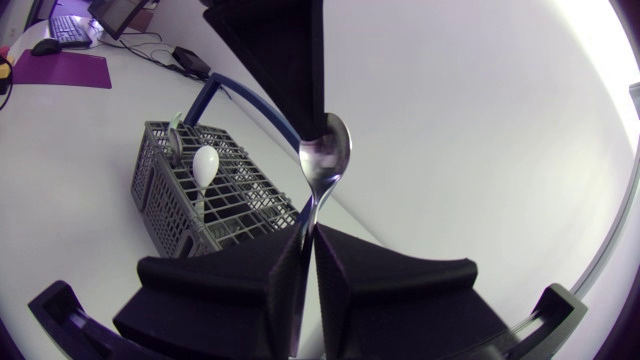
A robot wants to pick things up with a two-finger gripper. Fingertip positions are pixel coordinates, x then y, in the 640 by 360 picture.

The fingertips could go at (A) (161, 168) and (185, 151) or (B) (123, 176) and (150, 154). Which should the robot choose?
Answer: A

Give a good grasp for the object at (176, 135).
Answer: [[156, 145], [184, 166]]

